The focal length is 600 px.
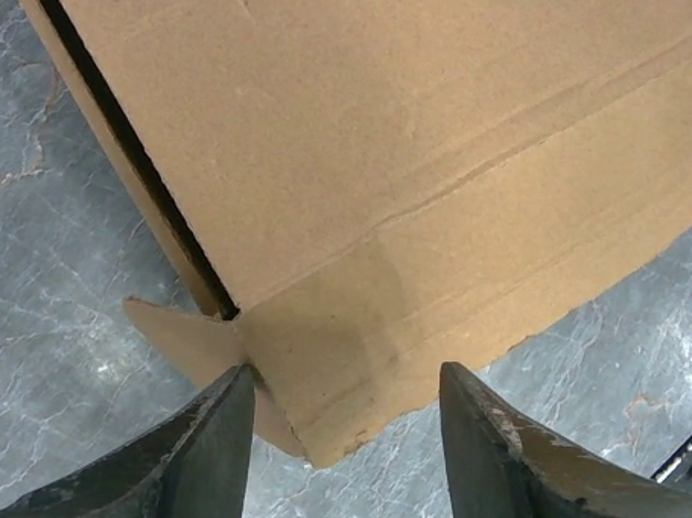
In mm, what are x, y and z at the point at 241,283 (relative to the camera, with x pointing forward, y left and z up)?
(138, 24, -6)

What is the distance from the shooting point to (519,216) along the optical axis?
157mm

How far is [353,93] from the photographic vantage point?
0.147 metres

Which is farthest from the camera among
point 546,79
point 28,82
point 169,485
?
point 28,82

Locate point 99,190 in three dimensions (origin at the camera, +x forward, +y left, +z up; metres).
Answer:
(0.216, 0.089, 0.025)

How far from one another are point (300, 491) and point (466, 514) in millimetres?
147

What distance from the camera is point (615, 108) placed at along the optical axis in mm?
159

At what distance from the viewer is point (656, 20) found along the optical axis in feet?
0.539

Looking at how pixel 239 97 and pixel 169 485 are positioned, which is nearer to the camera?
pixel 169 485

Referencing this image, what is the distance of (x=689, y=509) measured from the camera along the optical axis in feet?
0.179

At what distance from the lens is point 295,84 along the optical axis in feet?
0.472

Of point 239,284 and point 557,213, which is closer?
point 239,284

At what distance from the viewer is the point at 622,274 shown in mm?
177

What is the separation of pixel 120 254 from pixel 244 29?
11.0cm

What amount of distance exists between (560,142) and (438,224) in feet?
0.129

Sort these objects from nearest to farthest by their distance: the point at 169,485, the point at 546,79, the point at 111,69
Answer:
the point at 169,485
the point at 111,69
the point at 546,79

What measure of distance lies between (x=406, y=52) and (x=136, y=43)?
64 millimetres

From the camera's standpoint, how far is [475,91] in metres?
0.152

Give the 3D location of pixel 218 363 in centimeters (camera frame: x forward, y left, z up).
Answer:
(16.4, 3.6, -2.9)

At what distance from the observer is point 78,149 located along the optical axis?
214 millimetres

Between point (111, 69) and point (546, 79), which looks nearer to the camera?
point (111, 69)

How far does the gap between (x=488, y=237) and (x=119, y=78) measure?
0.097 metres

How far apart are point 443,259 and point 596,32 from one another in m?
0.074
